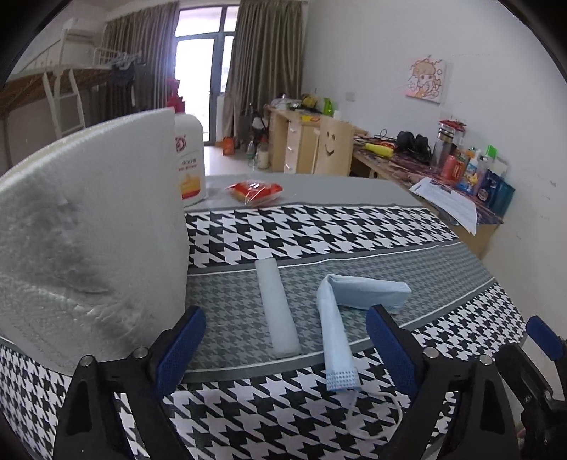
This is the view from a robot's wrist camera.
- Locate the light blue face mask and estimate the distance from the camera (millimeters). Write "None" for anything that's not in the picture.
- 332,321, 142 mm
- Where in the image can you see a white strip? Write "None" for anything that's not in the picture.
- 278,311
